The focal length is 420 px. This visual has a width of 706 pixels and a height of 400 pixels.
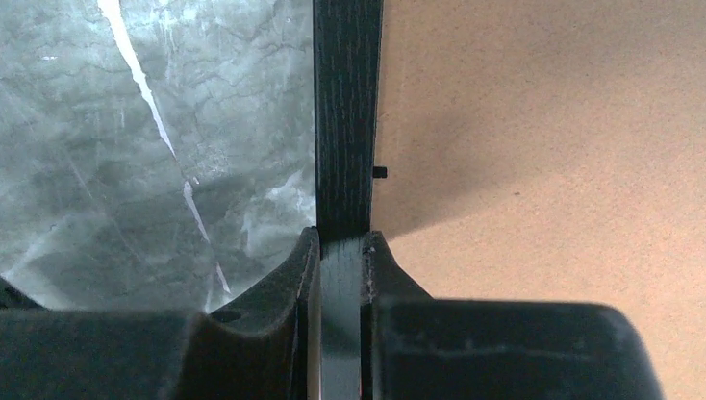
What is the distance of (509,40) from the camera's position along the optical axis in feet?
0.436

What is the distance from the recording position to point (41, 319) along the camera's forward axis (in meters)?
0.034

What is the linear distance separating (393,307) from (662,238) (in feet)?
0.651

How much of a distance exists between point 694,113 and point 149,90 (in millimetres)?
196

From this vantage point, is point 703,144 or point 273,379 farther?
point 703,144

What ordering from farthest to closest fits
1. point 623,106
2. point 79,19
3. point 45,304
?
point 45,304 → point 623,106 → point 79,19

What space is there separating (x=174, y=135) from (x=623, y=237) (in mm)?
188

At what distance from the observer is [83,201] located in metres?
0.160

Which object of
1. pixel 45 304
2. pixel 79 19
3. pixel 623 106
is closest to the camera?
pixel 79 19

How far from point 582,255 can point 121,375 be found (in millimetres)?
193

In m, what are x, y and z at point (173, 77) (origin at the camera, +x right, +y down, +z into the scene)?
(-0.059, -0.041, 0.138)

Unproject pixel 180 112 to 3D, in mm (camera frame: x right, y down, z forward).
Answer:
(-60, -30, 144)

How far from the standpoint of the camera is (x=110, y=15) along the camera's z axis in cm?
12.6

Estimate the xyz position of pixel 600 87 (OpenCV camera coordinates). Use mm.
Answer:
(87, -40, 142)

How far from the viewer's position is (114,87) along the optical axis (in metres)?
0.138

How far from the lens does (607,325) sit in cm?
3.3

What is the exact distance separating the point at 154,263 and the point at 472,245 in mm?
135

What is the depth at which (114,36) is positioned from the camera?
0.425 feet

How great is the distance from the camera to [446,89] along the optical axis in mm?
140

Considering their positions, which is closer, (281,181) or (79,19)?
(79,19)

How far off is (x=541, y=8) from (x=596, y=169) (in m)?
0.068

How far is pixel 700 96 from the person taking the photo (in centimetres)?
14.7

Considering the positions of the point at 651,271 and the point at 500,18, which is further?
the point at 651,271
